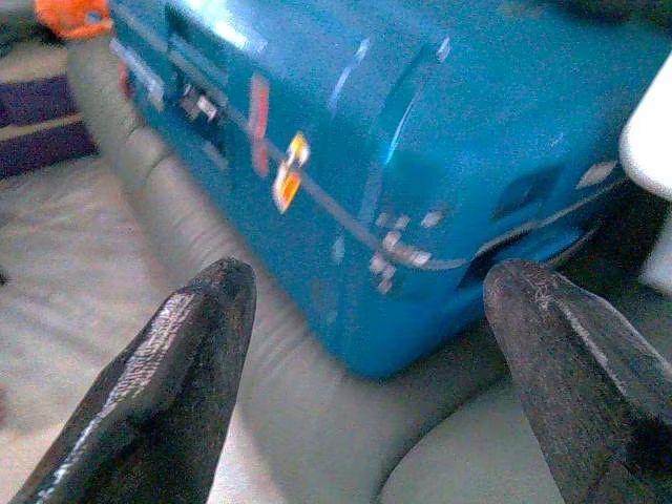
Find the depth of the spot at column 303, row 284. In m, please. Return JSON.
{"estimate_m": 0.372}
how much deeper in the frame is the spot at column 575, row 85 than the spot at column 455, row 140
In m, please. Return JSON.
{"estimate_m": 0.042}
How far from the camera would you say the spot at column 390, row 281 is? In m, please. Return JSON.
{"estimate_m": 0.269}
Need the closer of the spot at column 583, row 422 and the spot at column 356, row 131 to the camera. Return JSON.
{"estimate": "spot at column 583, row 422"}
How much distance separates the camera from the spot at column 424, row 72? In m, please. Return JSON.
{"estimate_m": 0.240}
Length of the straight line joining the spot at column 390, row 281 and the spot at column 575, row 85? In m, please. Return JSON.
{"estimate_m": 0.165}
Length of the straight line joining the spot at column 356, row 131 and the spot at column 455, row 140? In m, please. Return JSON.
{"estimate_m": 0.057}
